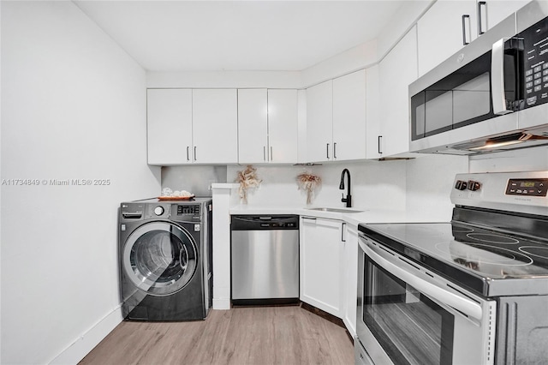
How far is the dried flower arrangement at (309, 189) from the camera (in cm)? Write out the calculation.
Endpoints: (308, 172), (308, 205)
Physical size ≈ 36.2 cm
Size in pixels = 205 − 172 = 33 px
Focal length ≈ 290 px
Distance = focal length × physical size ÷ size in pixels = 290 × 36.2 ÷ 33 = 318.1 cm
